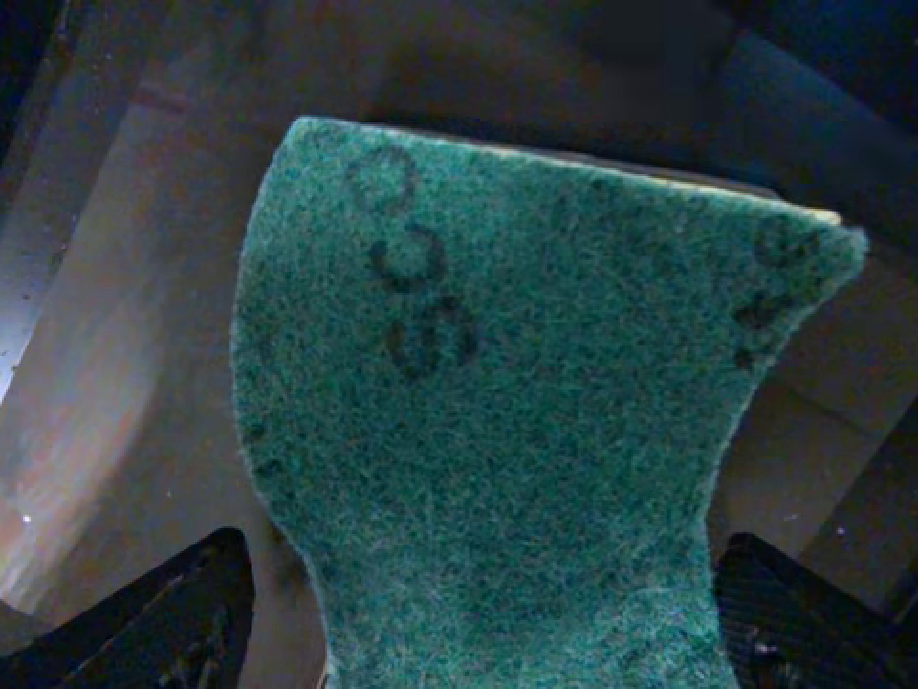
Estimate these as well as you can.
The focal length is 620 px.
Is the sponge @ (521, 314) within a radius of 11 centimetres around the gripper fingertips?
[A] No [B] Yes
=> [B] Yes
